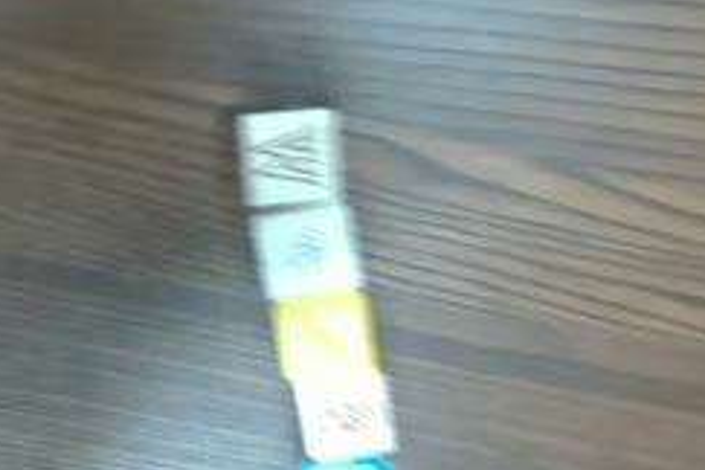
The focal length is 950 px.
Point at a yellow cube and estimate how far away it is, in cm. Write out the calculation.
Position in the image: (323, 323)
Edges: (275, 341), (373, 330)
Apparent size = sqrt((373 - 275)^2 + (341 - 330)^2) = 99 px
Physical size: about 3.3 cm
Distance = focal length * physical size / apparent size = 950 * 3.3 / 99 = 31.7 cm
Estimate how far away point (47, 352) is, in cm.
34.3
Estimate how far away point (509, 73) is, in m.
0.328
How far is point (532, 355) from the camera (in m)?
0.355
